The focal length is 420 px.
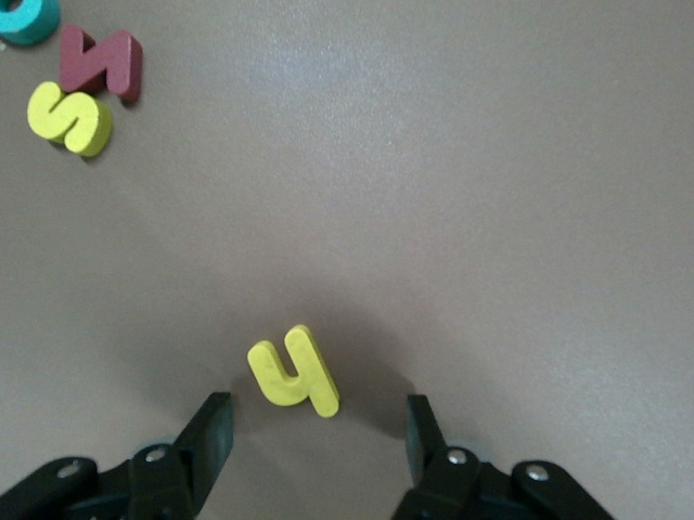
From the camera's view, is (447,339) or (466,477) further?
(447,339)

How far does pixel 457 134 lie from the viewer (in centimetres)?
15.1

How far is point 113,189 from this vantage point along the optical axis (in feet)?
0.50

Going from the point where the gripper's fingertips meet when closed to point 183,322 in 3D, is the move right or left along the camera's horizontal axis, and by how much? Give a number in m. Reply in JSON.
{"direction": "left", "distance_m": 0.050}

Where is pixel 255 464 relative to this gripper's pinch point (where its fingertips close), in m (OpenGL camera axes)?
(-0.025, -0.017, 0.007)

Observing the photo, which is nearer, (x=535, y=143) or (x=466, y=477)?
(x=466, y=477)

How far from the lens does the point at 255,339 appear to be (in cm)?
15.4

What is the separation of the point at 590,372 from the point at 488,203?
2.91 inches

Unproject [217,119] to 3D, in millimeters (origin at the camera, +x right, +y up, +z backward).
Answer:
(-48, 51, -151)

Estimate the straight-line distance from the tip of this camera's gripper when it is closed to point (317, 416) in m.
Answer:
0.008

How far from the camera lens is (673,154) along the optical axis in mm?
151

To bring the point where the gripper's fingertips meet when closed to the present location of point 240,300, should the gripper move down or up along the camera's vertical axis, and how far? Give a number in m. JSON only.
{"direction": "up", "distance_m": 0.045}

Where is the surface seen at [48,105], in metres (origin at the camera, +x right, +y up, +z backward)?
(-0.104, 0.054, -0.144)

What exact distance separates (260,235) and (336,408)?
68 millimetres

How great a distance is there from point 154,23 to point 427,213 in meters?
0.12

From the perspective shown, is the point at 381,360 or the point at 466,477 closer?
the point at 466,477

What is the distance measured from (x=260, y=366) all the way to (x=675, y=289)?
154mm

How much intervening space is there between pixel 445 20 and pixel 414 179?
0.06 metres

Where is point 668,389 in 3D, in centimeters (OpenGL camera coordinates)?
(11.9, -4.8, -15.5)

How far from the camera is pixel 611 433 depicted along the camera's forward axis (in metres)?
0.16

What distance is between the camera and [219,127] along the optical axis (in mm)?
151

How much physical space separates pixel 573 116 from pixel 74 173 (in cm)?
18.3

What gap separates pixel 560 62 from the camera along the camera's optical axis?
0.15 metres

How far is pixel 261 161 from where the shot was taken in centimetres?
15.2

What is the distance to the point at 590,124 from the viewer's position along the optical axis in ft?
0.49
